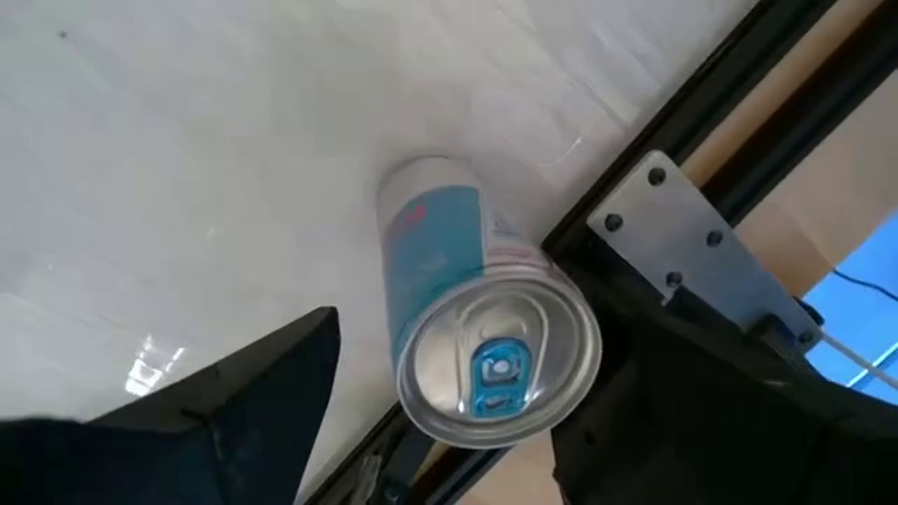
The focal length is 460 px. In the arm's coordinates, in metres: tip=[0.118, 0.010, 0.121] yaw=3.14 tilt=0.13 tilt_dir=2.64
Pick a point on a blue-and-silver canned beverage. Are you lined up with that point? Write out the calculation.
Blue-and-silver canned beverage: at (477, 330)
Going straight down, the gripper lands at: (482, 301)
Gap right in the image ≈ -0.001 m
Gap up in the image ≈ -0.010 m
Image right, in the arm's axes = (cos(yaw), sin(yaw)) = (cos(3.14), sin(3.14)) = (-1.000, 0.002)
Image up, in the arm's axes = (-sin(yaw), cos(yaw)) = (-0.002, -1.000)
Move = gap right · image right + gap up · image up = -0.001 · (-1.000, 0.002) + (-0.010) · (-0.002, -1.000) = (0.001, 0.010) m
Goal = tip + move = (0.118, 0.010) + (0.001, 0.010) = (0.119, 0.020) m
Distance to move = √(0.001² + 0.010²) = 0.010 m
Lined up (within 0.02 m)? 0.010 < 0.02, so yes
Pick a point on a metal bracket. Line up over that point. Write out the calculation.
Metal bracket: at (688, 240)
Going straight down, the gripper lands at: (482, 301)
Gap right in the image ≈ 0.130 m
Gap up in the image ≈ -0.031 m (as if seen from straight overhead; perspective puts the point's pixel above the landing spot)
Image right, in the arm's axes = (cos(yaw), sin(yaw)) = (cos(3.14), sin(3.14)) = (-1.000, 0.002)
Image up, in the arm's axes = (-sin(yaw), cos(yaw)) = (-0.002, -1.000)
Move = gap right · image right + gap up · image up = 0.130 · (-1.000, 0.002) + (-0.031) · (-0.002, -1.000) = (-0.130, 0.031) m
Goal = tip + move = (0.118, 0.010) + (-0.130, 0.031) = (-0.012, 0.041) m
Distance to move = √((-0.130)² + 0.031²) = 0.134 m
Lined up before moving (within 0.02 m)? 0.134 ≥ 0.02, so no
